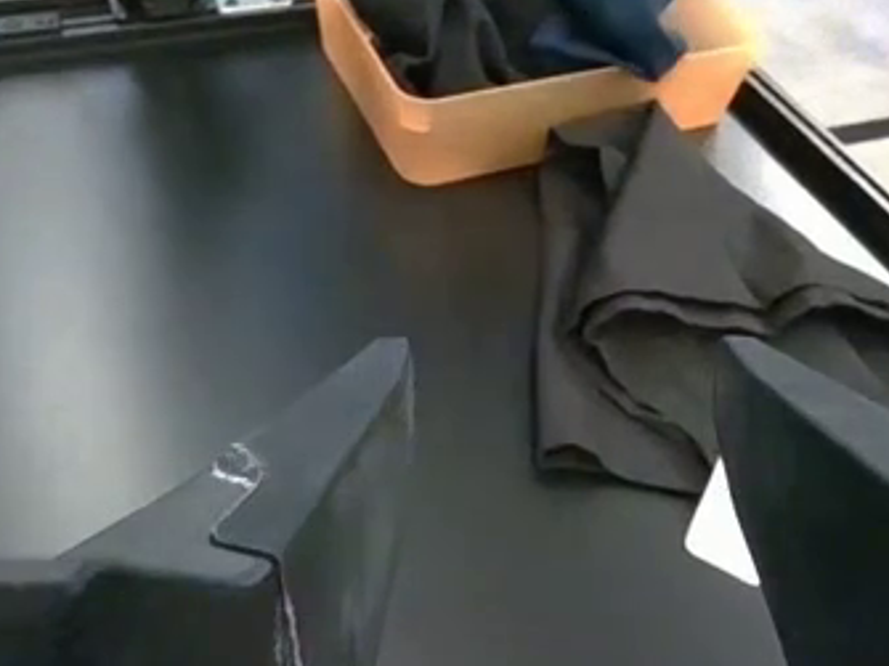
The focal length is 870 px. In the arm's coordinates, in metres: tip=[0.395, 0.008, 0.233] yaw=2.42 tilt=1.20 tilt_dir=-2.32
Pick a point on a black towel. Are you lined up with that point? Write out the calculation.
Black towel: pixel (428, 9)
Spot straight below the gripper: below the picture
Offset right in the picture ≈ -0.042 m
Offset up in the picture ≈ 0.393 m
Picture right, in the arm's axes = (cos(yaw), sin(yaw)) = (cos(2.42), sin(2.42)) = (-0.751, 0.661)
Picture up, in the arm's axes = (-sin(yaw), cos(yaw)) = (-0.661, -0.751)
Move = offset right × picture right + offset up × picture up = -0.042 × (-0.751, 0.661) + 0.393 × (-0.661, -0.751) = (-0.228, -0.323) m
New position = tip + move = (0.395, 0.008) + (-0.228, -0.323) = (0.167, -0.315) m
Length of the move = √((-0.228)² + (-0.323)²) = 0.395 m
Lined up (within 0.02 m)? 0.395 ≥ 0.02, so no
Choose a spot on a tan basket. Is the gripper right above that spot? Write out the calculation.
Tan basket: pixel (534, 102)
Spot straight below the gripper: below the picture
Offset right in the picture ≈ 0.022 m
Offset up in the picture ≈ 0.346 m
Picture right, in the arm's axes = (cos(yaw), sin(yaw)) = (cos(2.42), sin(2.42)) = (-0.751, 0.661)
Picture up, in the arm's axes = (-sin(yaw), cos(yaw)) = (-0.661, -0.751)
Move = offset right × picture right + offset up × picture up = 0.022 × (-0.751, 0.661) + 0.346 × (-0.661, -0.751) = (-0.245, -0.245) m
New position = tip + move = (0.395, 0.008) + (-0.245, -0.245) = (0.150, -0.237) m
Length of the move = √((-0.245)² + (-0.245)²) = 0.346 m
Lined up (within 0.02 m)? 0.346 ≥ 0.02, so no
